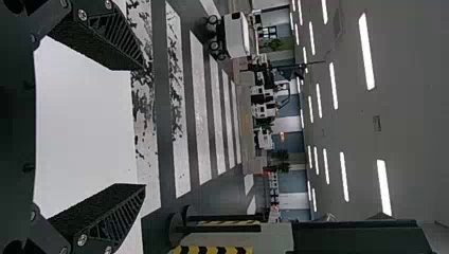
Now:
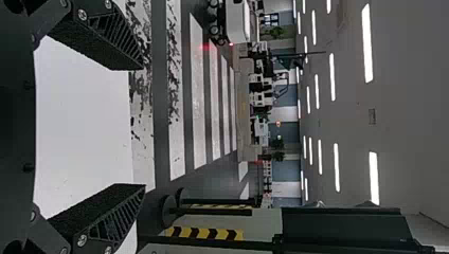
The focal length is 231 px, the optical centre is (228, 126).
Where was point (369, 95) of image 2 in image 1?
[372, 102]
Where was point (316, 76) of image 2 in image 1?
[317, 85]
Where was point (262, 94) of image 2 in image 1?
[264, 106]
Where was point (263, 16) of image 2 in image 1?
[261, 29]
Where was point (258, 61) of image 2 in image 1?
[259, 74]
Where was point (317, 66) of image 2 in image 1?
[317, 75]
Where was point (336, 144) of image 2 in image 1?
[341, 152]
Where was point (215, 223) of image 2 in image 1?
[223, 241]
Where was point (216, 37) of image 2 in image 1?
[216, 52]
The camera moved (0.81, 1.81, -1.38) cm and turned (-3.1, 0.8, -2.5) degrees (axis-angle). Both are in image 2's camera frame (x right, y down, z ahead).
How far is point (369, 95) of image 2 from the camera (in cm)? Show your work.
In image 1: (372, 102)
Lens distortion: small
With the camera's turn undone = (372, 102) rotated by (3.1, -0.8, 2.5) degrees = (370, 96)
Shift in x = 370 - 369 = 1 px, too small to triangulate
Estimated depth ≈ 383.3 cm
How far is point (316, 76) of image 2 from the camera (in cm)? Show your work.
In image 1: (317, 85)
Lens distortion: small
With the camera's turn undone = (317, 85) rotated by (3.1, -0.8, 2.5) degrees = (316, 76)
Shift in x = 316 - 316 = 0 px, too small to triangulate
Estimated depth ≈ 838.2 cm
